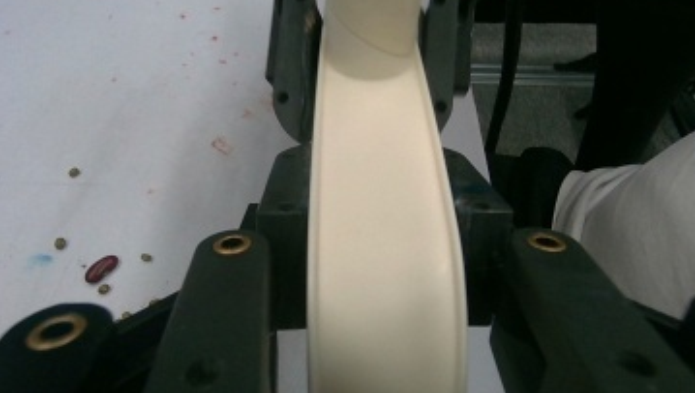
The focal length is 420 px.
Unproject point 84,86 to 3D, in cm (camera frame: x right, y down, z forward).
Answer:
(-17.3, -7.3, 27.5)

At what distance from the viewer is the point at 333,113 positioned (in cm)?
8.7

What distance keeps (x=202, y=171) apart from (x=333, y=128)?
6.61 inches

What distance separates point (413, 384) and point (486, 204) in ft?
0.125

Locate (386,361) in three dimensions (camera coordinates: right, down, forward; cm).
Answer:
(0.6, 2.7, 6.7)

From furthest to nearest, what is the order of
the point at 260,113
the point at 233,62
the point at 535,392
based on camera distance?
the point at 233,62
the point at 260,113
the point at 535,392

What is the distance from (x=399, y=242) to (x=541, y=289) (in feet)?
0.077

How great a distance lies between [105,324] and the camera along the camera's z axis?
0.197 feet

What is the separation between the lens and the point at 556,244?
0.079 metres

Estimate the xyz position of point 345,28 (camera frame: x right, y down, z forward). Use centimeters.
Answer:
(0.0, -3.7, 9.4)

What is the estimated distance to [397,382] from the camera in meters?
0.067

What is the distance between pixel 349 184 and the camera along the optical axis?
7.8cm

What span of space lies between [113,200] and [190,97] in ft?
0.271

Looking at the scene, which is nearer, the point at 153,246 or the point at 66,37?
the point at 153,246

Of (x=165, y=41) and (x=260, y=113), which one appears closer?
(x=260, y=113)

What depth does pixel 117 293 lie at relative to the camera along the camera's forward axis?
193mm

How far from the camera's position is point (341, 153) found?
0.082 meters

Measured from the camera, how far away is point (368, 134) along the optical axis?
84 millimetres

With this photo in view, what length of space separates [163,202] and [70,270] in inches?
2.11

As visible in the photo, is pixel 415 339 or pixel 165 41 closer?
pixel 415 339

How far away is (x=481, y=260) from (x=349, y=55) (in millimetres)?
52

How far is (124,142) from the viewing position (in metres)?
0.247

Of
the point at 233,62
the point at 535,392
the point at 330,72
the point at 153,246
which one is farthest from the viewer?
the point at 233,62
